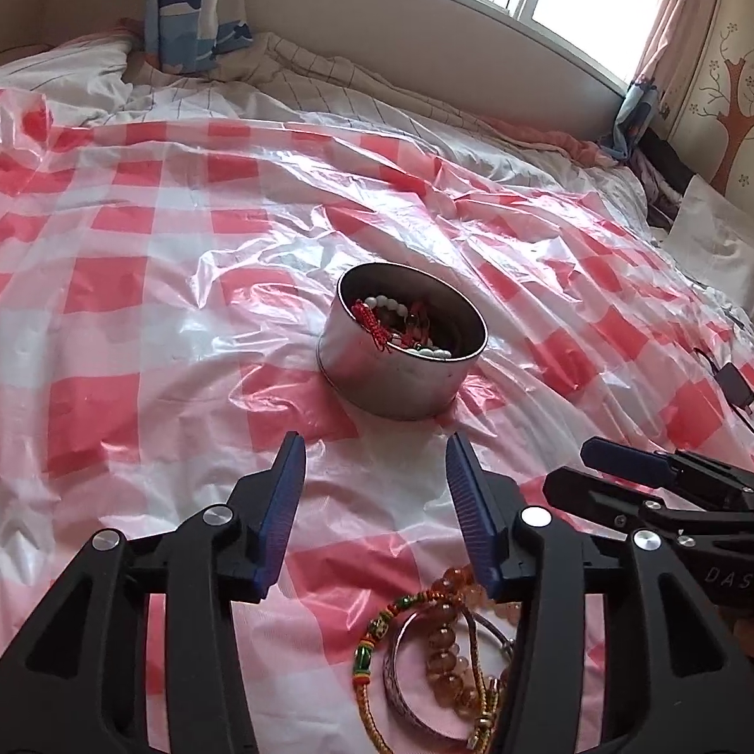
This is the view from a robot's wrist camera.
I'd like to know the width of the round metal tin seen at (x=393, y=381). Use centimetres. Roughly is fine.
9 centimetres
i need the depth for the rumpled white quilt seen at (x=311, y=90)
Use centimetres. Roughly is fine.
75 centimetres
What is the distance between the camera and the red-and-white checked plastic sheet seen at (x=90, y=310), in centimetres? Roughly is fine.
20 centimetres
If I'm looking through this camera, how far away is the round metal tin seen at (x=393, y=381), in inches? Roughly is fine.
8 inches
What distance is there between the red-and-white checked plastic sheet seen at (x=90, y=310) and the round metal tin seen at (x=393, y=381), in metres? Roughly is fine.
0.19 metres
